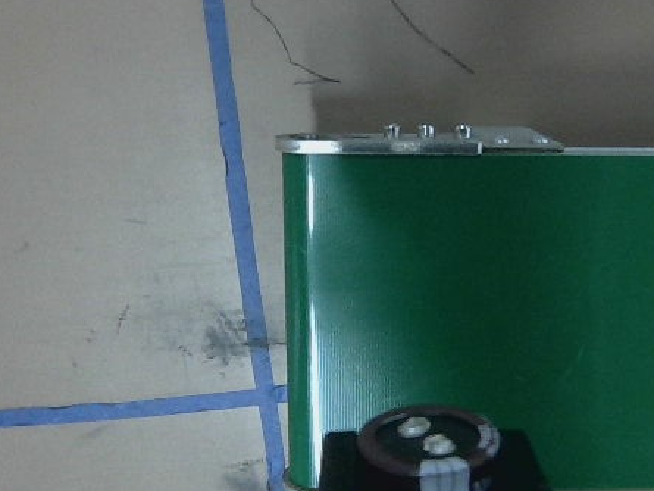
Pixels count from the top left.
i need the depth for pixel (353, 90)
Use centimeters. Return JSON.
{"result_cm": 33.5}
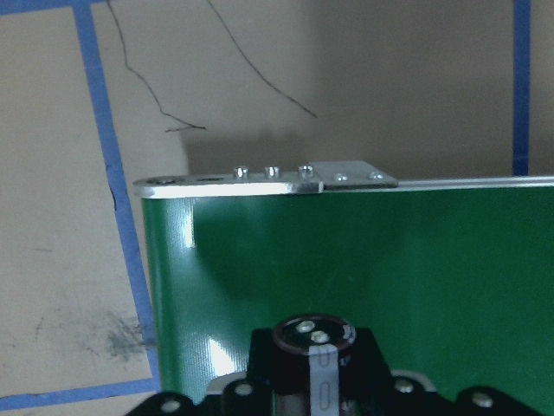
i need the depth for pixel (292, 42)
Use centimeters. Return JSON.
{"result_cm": 22.8}
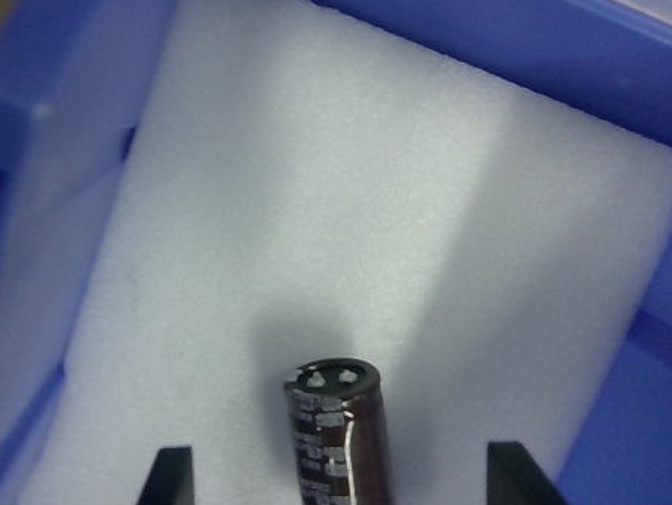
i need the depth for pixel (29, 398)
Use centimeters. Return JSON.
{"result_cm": 19.1}
